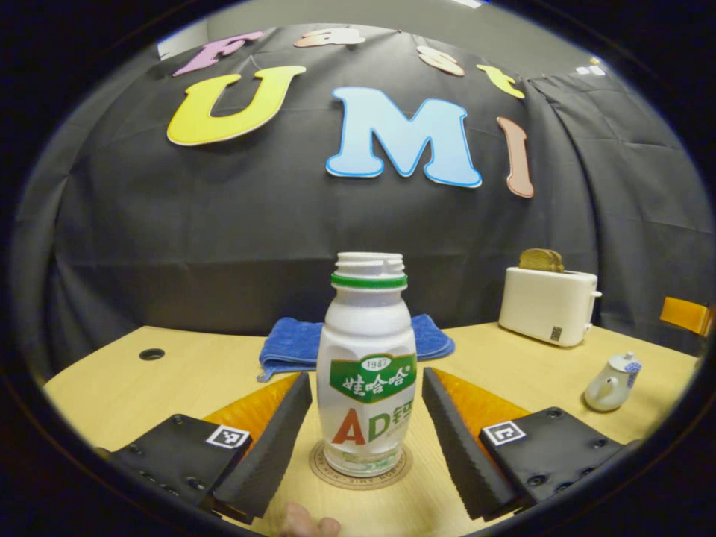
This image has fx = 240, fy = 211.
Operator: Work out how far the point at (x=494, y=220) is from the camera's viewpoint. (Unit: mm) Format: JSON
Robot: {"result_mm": 554}
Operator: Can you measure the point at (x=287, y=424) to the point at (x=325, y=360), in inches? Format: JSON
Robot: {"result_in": 1.7}
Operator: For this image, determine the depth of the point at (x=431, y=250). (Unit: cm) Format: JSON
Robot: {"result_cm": 52.5}
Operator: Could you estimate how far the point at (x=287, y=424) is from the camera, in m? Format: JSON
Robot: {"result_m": 0.087}
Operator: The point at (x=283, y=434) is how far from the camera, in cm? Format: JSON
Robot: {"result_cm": 7.9}
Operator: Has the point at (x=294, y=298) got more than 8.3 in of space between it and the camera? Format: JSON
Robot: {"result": true}
